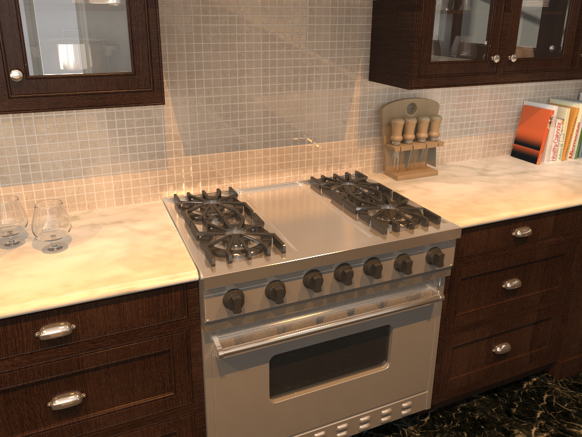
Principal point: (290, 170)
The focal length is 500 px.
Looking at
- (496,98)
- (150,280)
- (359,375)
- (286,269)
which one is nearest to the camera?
(150,280)

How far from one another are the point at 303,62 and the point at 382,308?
1010mm

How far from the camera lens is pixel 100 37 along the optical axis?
1.47 m

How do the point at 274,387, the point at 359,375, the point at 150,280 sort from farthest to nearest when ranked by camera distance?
the point at 359,375, the point at 274,387, the point at 150,280

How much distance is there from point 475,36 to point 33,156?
1.73m

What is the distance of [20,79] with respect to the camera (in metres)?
1.39

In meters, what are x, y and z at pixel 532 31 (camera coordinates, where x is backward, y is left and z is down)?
(-2.11, -1.02, -0.59)

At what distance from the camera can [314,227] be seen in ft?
5.71

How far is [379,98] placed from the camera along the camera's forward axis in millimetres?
2253

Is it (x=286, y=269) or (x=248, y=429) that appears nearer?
(x=286, y=269)

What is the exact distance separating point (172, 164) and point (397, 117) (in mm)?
1005

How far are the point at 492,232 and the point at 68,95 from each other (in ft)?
5.09

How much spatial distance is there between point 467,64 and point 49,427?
191 cm

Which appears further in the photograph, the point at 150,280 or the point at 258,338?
the point at 258,338

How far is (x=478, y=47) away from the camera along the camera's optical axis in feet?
6.65

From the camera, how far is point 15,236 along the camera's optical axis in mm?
1651

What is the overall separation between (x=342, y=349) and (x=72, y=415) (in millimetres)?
876

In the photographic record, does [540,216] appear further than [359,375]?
Yes

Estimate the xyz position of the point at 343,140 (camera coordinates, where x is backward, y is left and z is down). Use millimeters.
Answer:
(-2240, -235, -135)

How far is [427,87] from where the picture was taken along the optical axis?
197 cm

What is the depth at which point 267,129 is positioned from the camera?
208 centimetres

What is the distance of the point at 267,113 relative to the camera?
206cm

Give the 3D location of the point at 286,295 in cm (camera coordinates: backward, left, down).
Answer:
(-154, 1, 38)
